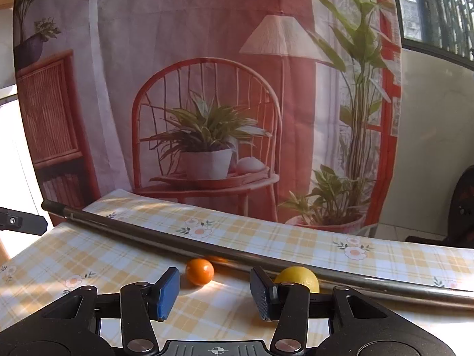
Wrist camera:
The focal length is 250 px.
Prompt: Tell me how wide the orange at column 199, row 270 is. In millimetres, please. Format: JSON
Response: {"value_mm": 37}

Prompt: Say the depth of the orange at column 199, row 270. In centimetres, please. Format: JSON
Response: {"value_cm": 31.4}

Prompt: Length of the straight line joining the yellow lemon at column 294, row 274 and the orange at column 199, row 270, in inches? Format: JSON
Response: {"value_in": 4.7}

